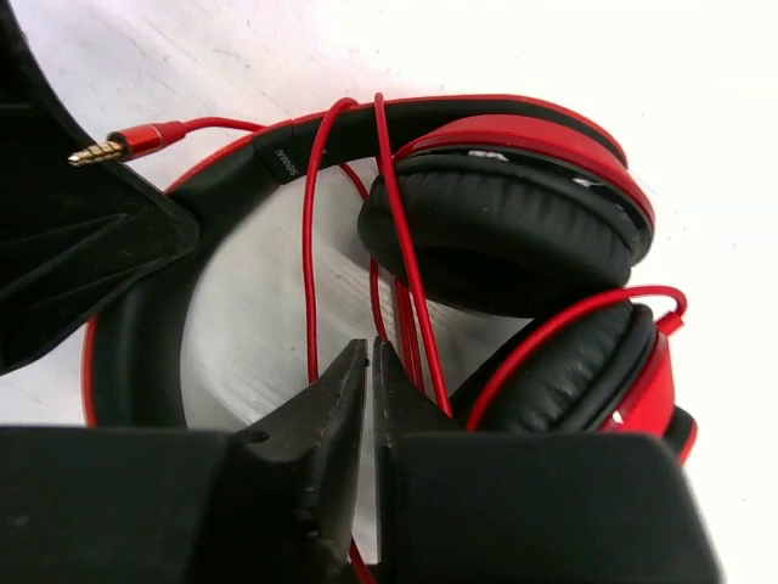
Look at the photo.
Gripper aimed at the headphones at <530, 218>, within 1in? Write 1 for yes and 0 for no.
0

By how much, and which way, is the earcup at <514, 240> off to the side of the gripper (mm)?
right: 37

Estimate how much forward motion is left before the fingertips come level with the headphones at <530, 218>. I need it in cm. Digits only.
0.7

